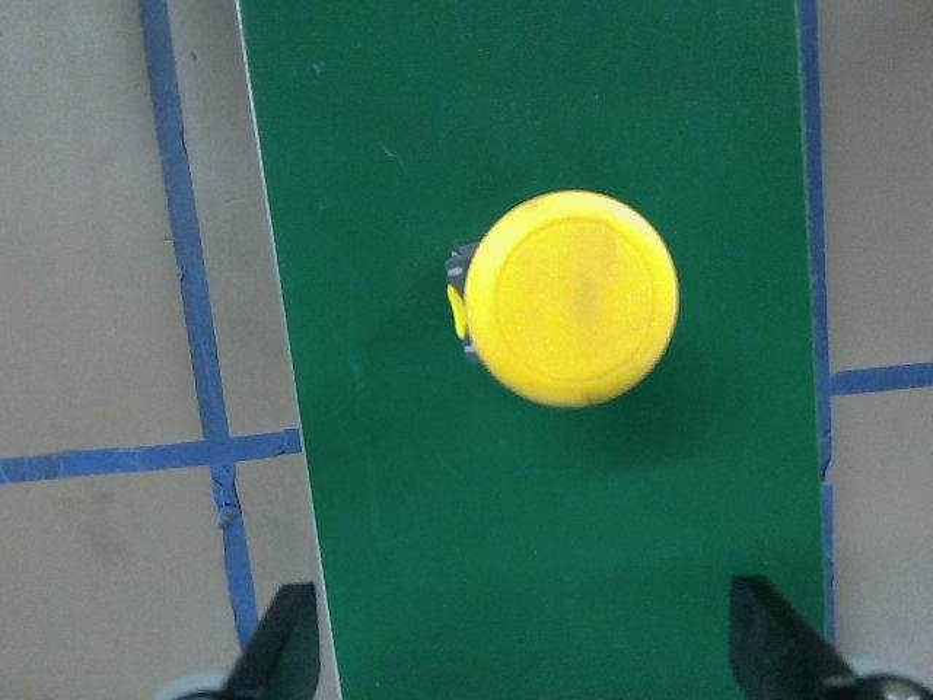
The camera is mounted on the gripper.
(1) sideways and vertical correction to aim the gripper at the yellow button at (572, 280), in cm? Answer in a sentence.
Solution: In the wrist camera view, aligning the jaws with the yellow button at (572, 280) takes a move of 0.9 centimeters to the right and 7.4 centimeters up.
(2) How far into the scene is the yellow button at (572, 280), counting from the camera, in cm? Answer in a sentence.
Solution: From the viewpoint of this photo, the yellow button at (572, 280) is 13.7 centimeters away.
